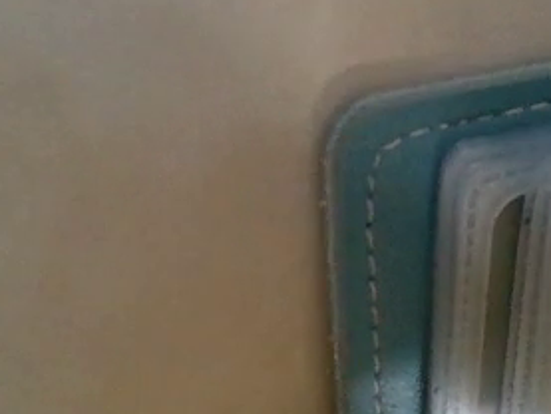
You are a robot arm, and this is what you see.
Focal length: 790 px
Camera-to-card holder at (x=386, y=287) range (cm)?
7.5cm.
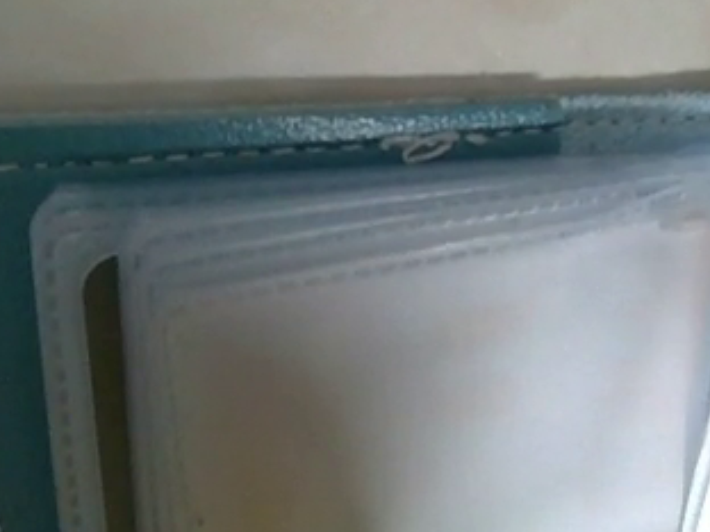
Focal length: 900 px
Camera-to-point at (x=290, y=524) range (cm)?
8.0cm.
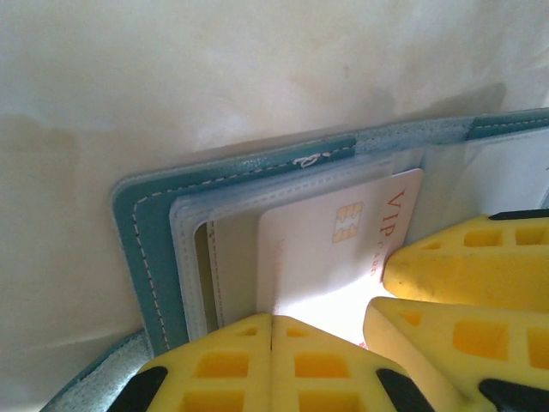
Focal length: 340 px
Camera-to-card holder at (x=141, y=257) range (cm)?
6.8cm.
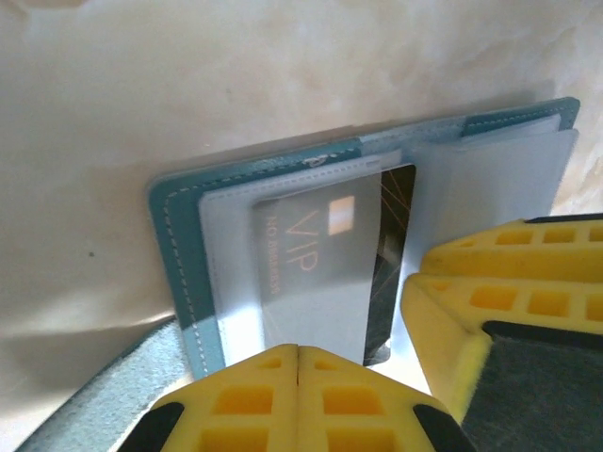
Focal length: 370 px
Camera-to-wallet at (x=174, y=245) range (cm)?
8.9cm.
